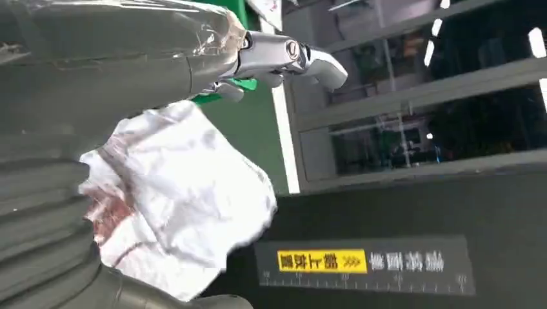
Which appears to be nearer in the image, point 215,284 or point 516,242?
point 516,242

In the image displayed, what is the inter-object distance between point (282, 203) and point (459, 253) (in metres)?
0.168

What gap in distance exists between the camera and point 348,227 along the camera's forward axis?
27.0cm

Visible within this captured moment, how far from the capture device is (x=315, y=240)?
0.283 meters

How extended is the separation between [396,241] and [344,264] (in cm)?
5.4

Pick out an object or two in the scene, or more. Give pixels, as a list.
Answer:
- parcel [188, 194]

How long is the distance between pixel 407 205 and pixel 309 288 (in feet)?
0.426

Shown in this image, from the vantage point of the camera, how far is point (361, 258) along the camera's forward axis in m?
0.264

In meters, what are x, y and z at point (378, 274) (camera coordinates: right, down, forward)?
(0.094, 0.111, 0.257)

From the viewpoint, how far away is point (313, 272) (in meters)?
0.282

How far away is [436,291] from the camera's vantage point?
0.783 ft

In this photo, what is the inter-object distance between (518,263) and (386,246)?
0.327ft

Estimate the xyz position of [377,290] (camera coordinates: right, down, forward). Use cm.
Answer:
(9.3, 12.6, 25.7)

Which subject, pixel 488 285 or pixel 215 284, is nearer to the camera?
pixel 488 285

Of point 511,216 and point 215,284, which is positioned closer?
point 511,216

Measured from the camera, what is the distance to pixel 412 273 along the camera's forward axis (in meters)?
0.246

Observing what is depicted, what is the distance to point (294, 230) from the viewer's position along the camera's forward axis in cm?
29.3

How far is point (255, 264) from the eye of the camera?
309mm
